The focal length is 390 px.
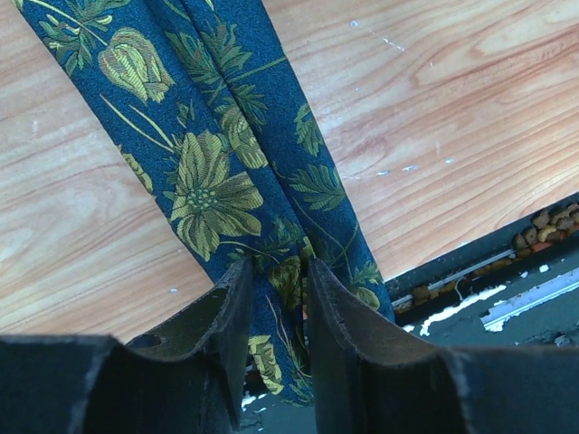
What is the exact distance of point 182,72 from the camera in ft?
0.40

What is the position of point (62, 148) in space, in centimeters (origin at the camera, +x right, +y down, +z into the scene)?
(-7.4, -2.2, 12.6)

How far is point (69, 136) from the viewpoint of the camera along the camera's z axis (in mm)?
125

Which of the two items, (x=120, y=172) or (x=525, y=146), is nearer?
(x=120, y=172)

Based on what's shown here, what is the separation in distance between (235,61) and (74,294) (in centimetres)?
10.2

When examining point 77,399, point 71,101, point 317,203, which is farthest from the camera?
point 317,203

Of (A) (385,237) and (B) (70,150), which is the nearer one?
(B) (70,150)

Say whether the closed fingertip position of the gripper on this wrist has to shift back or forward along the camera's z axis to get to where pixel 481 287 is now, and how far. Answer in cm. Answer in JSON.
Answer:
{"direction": "forward", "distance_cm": 3.4}

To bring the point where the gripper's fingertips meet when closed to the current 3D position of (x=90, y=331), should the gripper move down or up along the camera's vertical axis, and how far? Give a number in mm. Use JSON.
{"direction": "down", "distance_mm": 26}

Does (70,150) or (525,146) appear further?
(525,146)

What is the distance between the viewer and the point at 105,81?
0.392 feet

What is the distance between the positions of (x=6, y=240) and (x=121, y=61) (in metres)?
0.07

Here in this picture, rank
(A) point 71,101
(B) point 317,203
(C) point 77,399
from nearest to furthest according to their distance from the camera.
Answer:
(C) point 77,399, (A) point 71,101, (B) point 317,203

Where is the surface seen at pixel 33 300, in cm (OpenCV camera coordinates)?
(-9.4, 3.1, 14.1)

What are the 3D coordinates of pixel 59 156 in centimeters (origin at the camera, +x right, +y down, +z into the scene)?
(-7.6, -2.0, 12.7)

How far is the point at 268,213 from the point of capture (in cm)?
13.9

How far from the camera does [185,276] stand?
5.88 inches

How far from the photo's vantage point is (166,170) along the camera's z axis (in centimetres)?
13.1

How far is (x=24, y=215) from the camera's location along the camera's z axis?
13.1 cm

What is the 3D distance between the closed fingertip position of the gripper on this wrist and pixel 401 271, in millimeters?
55

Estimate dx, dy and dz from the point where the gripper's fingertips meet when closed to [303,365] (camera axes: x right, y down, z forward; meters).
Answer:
(0.009, 0.040, 0.006)

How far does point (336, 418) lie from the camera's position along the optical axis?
72 millimetres

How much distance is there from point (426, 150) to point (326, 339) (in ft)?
0.31

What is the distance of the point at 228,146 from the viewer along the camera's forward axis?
0.432 feet

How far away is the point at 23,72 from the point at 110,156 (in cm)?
3.4

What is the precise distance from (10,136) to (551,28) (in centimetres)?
19.1

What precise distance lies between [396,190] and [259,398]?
0.364 ft
